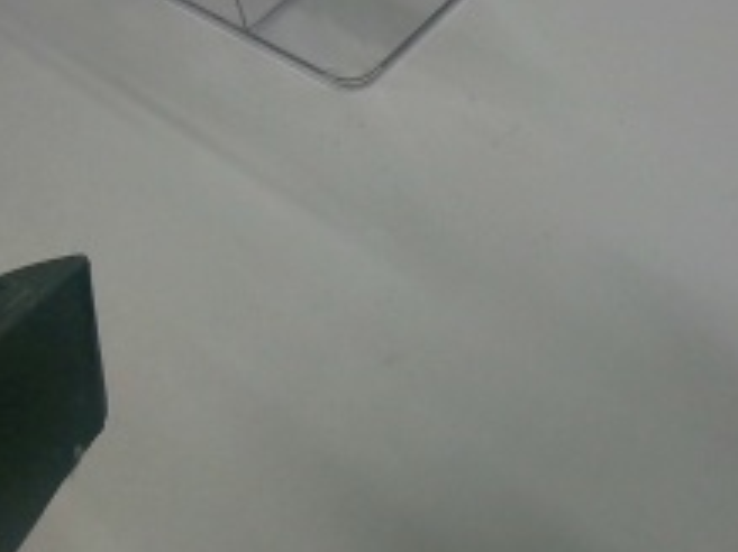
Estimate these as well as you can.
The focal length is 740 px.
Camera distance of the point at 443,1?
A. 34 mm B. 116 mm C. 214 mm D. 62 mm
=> C
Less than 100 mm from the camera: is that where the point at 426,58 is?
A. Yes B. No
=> B
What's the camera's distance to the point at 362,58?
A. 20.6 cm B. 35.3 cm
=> A
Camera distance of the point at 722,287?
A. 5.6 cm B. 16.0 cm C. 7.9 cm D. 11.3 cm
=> B
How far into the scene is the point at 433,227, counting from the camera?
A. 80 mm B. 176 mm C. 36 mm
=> B
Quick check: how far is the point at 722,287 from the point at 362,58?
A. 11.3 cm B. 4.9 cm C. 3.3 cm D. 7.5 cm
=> A
